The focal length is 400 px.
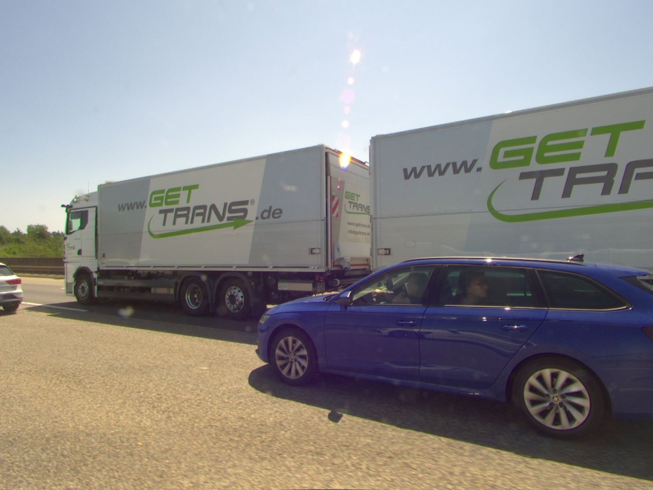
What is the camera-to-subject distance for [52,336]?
24.9ft

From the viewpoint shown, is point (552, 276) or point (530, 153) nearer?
point (552, 276)

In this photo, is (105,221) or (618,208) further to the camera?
(105,221)

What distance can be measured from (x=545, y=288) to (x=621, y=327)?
597 millimetres

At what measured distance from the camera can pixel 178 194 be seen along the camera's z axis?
10.5 m

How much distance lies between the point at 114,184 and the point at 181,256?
11.8 feet

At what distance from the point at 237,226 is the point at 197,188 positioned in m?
1.71

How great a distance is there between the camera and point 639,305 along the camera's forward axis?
3.16 metres

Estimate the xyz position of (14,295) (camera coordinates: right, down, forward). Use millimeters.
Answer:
(-8399, 1309, 10780)

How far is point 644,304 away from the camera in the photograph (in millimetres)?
3134

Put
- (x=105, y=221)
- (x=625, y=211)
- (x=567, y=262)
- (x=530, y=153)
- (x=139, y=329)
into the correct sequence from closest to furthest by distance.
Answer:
(x=567, y=262) < (x=625, y=211) < (x=530, y=153) < (x=139, y=329) < (x=105, y=221)

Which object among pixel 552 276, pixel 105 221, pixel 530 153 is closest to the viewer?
pixel 552 276

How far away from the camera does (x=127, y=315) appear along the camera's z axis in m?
10.3

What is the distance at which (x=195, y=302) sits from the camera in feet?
34.4

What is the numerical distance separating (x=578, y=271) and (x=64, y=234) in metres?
14.7

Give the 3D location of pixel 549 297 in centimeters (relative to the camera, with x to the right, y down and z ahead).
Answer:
(191, 43, 344)

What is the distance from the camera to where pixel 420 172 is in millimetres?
7058

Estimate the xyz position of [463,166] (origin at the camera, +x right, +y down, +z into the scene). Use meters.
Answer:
(2.26, -1.25, 6.66)

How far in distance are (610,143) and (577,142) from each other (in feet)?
1.31

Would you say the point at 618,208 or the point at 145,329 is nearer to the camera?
the point at 618,208

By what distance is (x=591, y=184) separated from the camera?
18.8ft

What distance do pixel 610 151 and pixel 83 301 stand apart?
14.0 metres

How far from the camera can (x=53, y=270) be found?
32.6 meters
